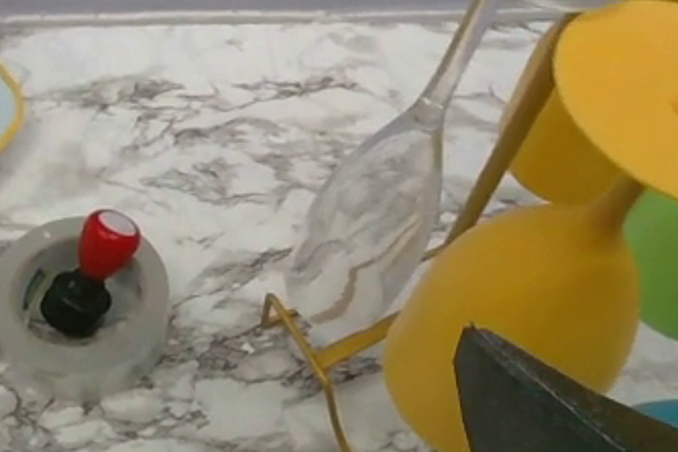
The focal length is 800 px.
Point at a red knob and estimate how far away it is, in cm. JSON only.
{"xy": [110, 235], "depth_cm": 46.9}
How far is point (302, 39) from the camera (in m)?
0.684
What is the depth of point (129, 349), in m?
0.474
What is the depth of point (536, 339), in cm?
25.8
